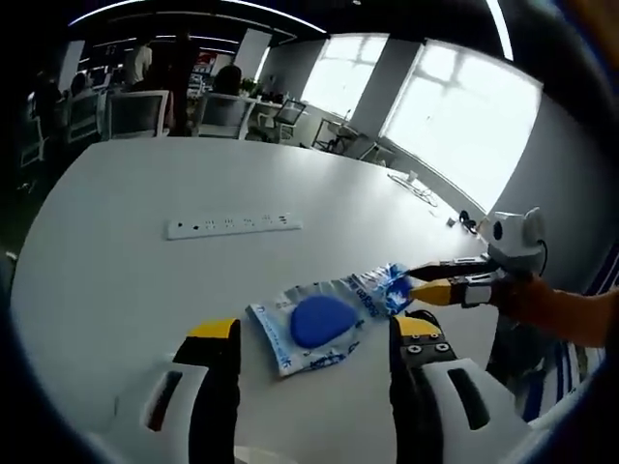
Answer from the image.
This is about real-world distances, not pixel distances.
The segment joining the spot at pixel (365, 61) and the spot at pixel (374, 129) has a length of 140.4 centimeters.
The camera is separated from the spot at pixel (160, 229) by 30.2 centimeters.
The camera's distance to the spot at pixel (365, 61) comes out to 247.7 centimeters.
Along the depth axis, the spot at pixel (374, 129) lies beyond the spot at pixel (299, 328) by 228.6 centimeters.
The distance between the lens and the spot at pixel (318, 258) is 41.1 centimeters.
